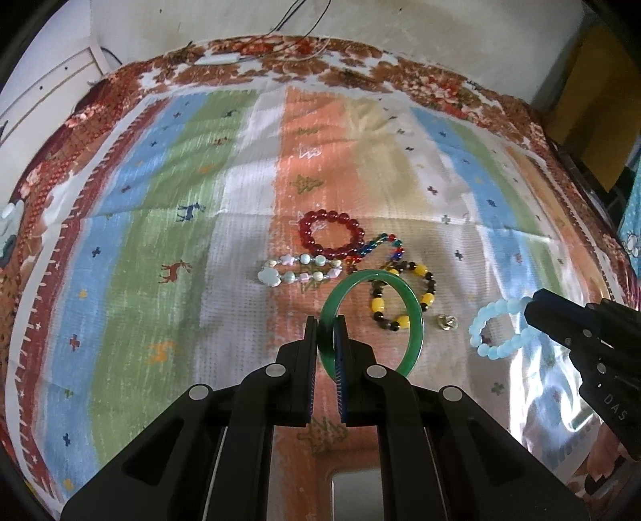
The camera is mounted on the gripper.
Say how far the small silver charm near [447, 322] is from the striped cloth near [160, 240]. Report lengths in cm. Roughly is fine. 33 centimetres
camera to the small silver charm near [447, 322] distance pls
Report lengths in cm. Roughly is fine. 24 centimetres
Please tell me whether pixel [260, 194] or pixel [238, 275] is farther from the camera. Pixel [260, 194]
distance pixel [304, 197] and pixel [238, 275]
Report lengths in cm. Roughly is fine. 13 centimetres
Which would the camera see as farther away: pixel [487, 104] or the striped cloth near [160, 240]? Pixel [487, 104]
